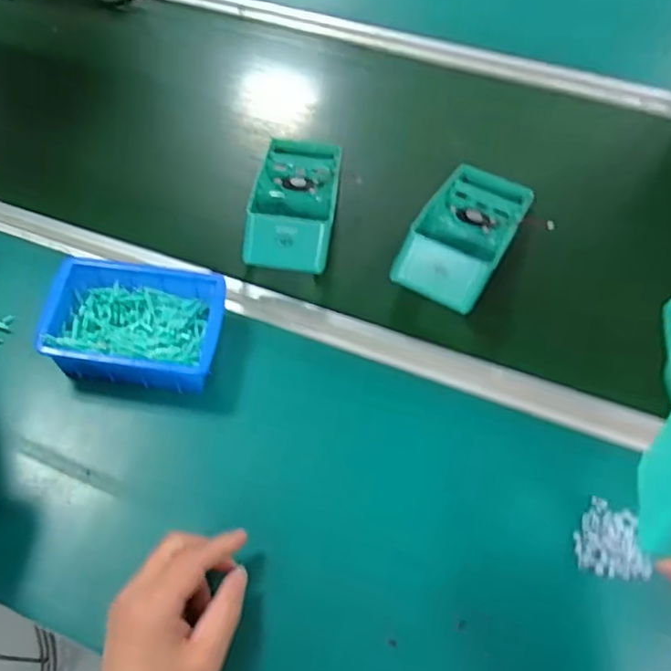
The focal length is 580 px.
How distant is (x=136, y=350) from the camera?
1.470 feet

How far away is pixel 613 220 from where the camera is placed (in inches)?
32.39

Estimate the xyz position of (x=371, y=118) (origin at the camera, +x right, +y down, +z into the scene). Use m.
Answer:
(0.037, -0.265, 0.752)

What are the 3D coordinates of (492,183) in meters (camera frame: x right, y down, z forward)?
(0.153, -0.153, 0.639)

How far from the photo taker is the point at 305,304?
0.556m

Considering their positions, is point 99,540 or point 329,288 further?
point 329,288

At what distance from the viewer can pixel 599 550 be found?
46.1 centimetres

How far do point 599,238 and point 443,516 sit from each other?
48.3 cm

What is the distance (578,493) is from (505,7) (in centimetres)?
87.8

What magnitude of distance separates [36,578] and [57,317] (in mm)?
208

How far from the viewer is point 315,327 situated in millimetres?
529

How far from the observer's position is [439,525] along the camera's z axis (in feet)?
1.678

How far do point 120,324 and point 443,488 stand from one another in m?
0.314

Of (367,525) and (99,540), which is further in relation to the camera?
(367,525)

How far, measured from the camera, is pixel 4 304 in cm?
50.7

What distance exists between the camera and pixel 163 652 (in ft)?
1.096

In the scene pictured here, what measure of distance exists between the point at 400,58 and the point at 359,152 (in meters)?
0.112

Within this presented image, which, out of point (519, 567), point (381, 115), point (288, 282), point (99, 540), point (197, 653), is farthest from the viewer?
point (381, 115)

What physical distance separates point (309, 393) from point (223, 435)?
0.084 m

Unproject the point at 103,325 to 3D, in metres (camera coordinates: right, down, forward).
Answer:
(-0.200, -0.008, 0.474)

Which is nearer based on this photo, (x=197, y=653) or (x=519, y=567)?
(x=197, y=653)

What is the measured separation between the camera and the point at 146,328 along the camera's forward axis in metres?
0.482

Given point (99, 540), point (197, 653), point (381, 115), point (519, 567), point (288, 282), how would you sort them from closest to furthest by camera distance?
point (197, 653), point (99, 540), point (519, 567), point (288, 282), point (381, 115)
